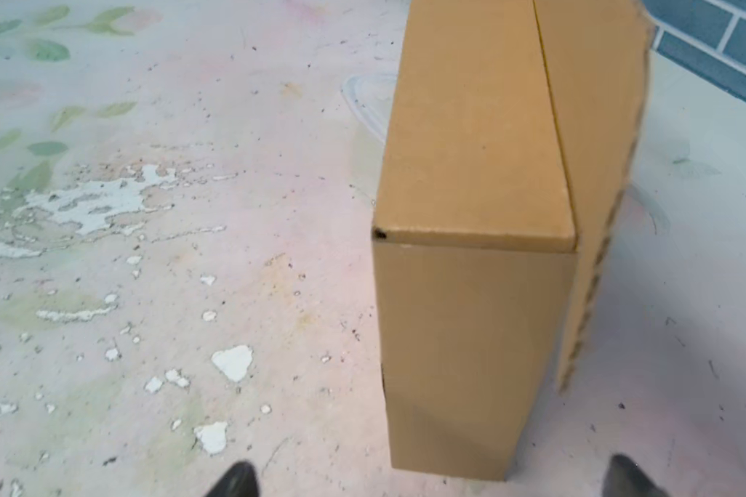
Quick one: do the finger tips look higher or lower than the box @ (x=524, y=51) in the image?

In the image, the finger tips appear lower than the box @ (x=524, y=51).

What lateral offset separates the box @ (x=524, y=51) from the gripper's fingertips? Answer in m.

Just about 0.036 m right.

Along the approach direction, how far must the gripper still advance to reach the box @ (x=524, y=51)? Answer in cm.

11.1 cm or so.

